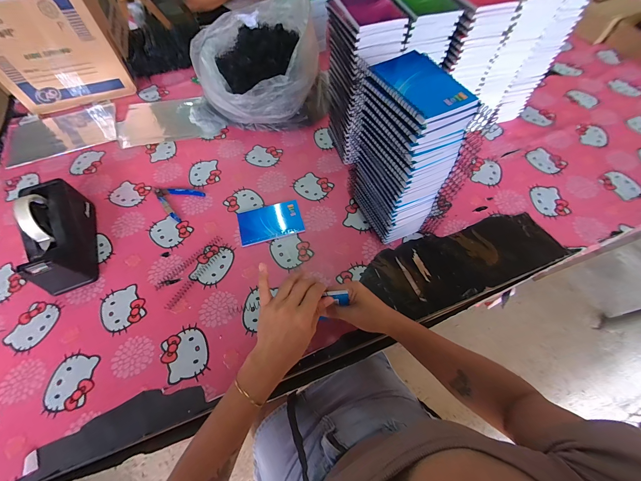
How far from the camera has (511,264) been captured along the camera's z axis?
1.734 ft

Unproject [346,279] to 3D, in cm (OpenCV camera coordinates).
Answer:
(4.9, 7.4, 51.6)

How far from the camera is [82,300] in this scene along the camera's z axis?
1.654ft

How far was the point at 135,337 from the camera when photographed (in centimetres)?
47.1

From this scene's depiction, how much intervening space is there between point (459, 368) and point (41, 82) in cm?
118.1

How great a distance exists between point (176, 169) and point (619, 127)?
120.3 cm

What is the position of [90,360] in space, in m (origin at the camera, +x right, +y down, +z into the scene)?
(-0.383, 0.200, 0.454)

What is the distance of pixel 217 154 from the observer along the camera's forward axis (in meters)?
0.687

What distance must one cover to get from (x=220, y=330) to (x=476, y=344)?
1.322 m

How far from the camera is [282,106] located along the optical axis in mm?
665

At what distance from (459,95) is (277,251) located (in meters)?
0.387

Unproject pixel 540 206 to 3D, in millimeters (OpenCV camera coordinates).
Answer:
(487, -76, 603)

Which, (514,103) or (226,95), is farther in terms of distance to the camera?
(514,103)

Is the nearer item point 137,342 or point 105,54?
point 137,342

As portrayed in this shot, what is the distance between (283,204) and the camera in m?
0.597

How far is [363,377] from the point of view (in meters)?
0.635

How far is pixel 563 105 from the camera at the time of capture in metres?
0.801

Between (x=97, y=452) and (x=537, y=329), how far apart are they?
5.807ft

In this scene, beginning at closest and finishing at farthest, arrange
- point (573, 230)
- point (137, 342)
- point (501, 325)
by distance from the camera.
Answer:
point (137, 342) < point (573, 230) < point (501, 325)

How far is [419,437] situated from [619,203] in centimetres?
72.4

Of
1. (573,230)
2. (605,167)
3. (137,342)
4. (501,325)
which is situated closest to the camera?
(137,342)

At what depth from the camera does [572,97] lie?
802 mm

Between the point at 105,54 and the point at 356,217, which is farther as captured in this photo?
the point at 105,54
